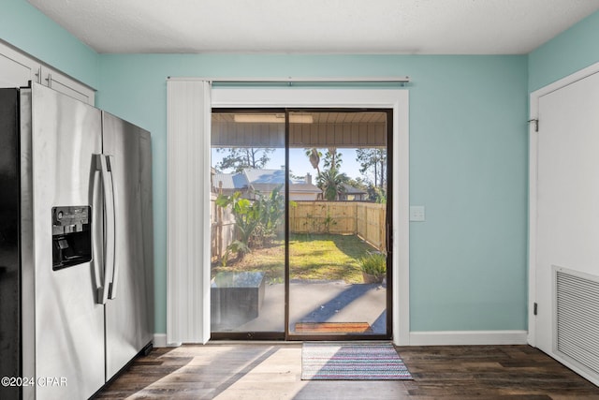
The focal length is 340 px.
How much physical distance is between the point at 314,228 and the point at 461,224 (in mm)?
1273

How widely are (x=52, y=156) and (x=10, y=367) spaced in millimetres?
1034

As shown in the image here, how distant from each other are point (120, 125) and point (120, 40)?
86cm

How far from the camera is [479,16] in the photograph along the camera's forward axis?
7.71ft

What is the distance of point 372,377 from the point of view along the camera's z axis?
93.8 inches

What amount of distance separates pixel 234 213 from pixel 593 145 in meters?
2.74

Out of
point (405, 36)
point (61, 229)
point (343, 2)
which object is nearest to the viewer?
point (61, 229)

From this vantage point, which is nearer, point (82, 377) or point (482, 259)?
point (82, 377)

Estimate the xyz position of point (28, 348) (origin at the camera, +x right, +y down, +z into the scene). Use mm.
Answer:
(-1294, 711, 1625)

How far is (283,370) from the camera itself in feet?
8.20

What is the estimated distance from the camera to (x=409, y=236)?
9.61ft

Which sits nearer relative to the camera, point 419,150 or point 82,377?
point 82,377

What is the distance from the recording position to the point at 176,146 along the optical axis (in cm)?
287

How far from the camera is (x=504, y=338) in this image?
2.92 m

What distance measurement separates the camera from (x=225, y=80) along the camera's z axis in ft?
9.44

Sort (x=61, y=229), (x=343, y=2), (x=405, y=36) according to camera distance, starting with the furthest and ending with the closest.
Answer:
(x=405, y=36)
(x=343, y=2)
(x=61, y=229)

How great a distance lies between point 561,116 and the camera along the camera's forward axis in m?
2.61

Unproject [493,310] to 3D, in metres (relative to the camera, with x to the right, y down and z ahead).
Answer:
(1.68, 0.95, 2.94)

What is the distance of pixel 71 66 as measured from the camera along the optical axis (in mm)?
2596

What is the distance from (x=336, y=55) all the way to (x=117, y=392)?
2.99 metres

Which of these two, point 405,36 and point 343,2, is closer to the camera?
point 343,2

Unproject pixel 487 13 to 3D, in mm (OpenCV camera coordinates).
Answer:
(1279, -1269, 2318)

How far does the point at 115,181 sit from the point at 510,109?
3193mm
